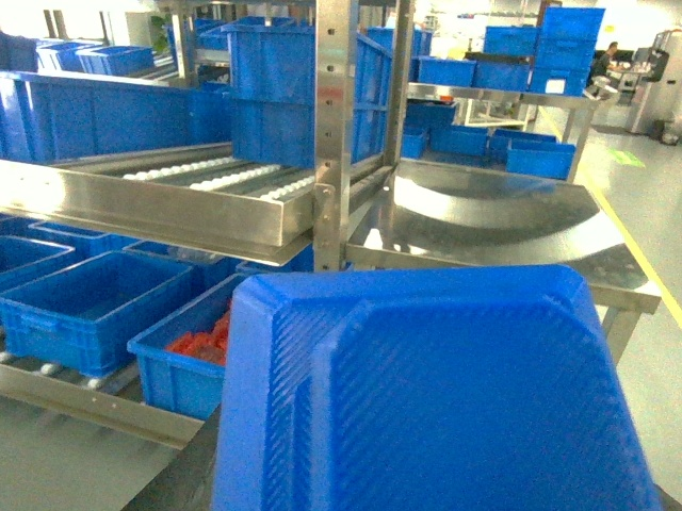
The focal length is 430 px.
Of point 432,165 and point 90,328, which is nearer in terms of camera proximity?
point 90,328

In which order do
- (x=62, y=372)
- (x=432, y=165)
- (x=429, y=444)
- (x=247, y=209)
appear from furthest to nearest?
(x=432, y=165) → (x=62, y=372) → (x=247, y=209) → (x=429, y=444)

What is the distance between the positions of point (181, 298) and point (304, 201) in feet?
2.568

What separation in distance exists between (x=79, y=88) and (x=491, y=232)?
0.884 meters

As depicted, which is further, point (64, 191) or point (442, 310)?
point (64, 191)

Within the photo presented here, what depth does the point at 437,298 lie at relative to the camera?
66 millimetres

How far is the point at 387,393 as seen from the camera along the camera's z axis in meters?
0.061

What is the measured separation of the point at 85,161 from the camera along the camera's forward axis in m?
0.852

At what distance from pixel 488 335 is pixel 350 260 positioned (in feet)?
2.533

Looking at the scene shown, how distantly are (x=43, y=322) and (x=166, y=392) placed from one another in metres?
0.377

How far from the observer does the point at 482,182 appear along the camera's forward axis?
124.0 centimetres

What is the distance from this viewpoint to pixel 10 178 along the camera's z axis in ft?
2.500

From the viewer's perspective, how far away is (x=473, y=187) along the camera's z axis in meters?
1.185

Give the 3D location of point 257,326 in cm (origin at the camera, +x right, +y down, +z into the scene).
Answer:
(-1.7, 1.1, 7.9)

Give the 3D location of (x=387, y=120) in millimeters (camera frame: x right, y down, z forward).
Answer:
(107, -436, 1293)

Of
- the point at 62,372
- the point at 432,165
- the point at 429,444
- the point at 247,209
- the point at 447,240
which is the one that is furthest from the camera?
the point at 432,165

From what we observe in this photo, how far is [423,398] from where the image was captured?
0.062 metres

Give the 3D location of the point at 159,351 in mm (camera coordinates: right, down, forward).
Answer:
(-415, 187, 927)

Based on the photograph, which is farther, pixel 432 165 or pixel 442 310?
pixel 432 165

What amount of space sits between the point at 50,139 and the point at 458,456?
3.258 ft

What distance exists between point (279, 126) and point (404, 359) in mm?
1133

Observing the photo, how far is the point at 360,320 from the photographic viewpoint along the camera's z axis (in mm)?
62

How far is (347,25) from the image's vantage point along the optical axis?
62.1 cm
